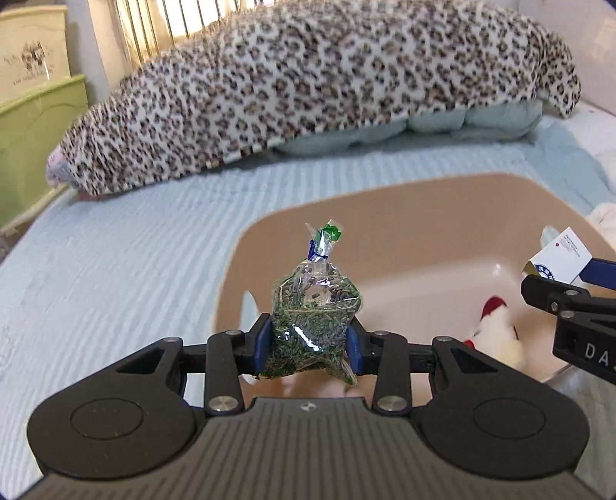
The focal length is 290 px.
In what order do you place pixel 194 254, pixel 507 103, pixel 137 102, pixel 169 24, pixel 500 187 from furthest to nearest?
pixel 169 24, pixel 137 102, pixel 507 103, pixel 194 254, pixel 500 187

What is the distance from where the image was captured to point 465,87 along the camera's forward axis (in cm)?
45.6

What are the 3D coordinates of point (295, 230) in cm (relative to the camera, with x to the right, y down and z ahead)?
(-1.3, -1.9, 26.5)

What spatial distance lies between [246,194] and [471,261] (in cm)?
39.1

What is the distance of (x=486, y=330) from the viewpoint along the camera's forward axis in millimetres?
192

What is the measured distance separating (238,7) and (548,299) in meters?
2.020

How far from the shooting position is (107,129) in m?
0.573

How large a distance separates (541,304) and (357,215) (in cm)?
18.0

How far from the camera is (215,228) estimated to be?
1.462 ft

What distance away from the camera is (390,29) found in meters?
0.420

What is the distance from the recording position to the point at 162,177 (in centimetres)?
62.4

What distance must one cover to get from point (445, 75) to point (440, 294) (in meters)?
0.452

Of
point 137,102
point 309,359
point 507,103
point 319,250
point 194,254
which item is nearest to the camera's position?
point 309,359

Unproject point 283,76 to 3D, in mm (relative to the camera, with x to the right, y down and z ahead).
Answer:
(-49, -333, 477)

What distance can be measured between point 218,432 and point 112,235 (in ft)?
1.943

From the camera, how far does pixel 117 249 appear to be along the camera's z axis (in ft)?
1.476

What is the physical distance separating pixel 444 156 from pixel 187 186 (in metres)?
0.548

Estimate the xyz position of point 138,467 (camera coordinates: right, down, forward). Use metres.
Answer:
(-0.032, 0.040, 0.035)

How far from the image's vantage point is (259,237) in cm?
25.1

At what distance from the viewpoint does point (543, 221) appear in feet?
0.705

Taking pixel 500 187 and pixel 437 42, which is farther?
pixel 437 42

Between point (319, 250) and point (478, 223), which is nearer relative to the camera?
point (319, 250)
